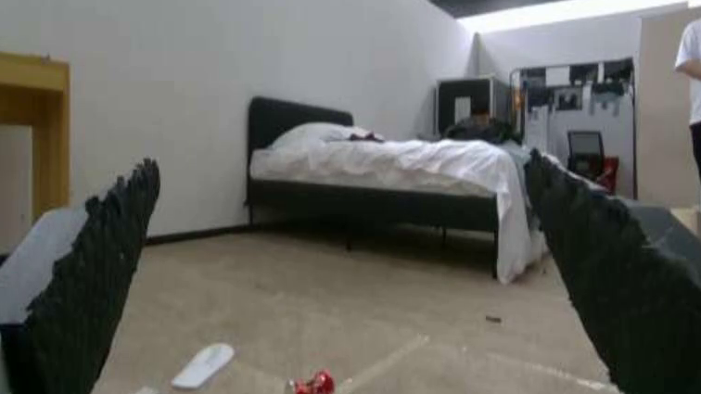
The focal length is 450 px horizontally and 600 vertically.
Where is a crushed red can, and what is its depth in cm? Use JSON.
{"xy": [315, 391], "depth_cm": 111.1}
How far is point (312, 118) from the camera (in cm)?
403.9
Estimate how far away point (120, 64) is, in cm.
274.8
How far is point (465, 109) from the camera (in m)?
5.852
